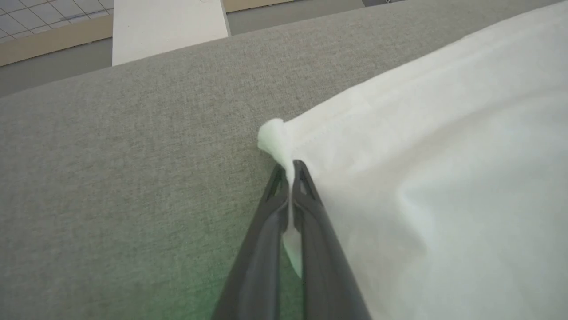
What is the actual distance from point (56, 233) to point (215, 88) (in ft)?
0.34

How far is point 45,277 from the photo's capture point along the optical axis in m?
0.09

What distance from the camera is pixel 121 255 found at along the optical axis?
0.298 ft

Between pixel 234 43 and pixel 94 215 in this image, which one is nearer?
pixel 94 215

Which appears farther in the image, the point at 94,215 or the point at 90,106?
the point at 90,106

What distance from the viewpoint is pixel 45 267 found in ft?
0.31

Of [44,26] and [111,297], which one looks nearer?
[111,297]

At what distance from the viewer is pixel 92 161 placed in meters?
0.11

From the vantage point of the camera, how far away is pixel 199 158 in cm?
10.6

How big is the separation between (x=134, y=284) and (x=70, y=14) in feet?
2.47

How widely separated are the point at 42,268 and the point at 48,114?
3.44 inches

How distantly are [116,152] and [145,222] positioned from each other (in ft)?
0.14

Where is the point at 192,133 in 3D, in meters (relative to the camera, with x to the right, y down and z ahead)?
(-0.046, -0.010, 0.111)

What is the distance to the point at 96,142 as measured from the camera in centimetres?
11.3

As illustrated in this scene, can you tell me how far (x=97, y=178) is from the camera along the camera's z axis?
0.10 metres

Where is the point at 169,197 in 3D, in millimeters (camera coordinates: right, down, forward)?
(-52, 21, 100)

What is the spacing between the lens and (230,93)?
0.12 m
